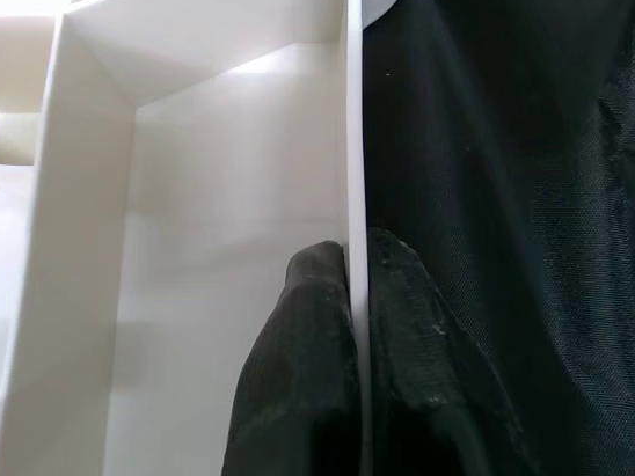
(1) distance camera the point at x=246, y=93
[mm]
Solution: 147 millimetres
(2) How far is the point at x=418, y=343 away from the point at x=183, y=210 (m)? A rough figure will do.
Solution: 0.10 metres
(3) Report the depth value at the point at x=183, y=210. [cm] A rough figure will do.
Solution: 14 centimetres
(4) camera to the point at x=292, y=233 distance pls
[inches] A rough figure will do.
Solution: 5 inches
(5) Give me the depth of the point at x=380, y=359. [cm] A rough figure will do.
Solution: 6 centimetres
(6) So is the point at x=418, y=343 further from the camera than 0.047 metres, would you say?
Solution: yes
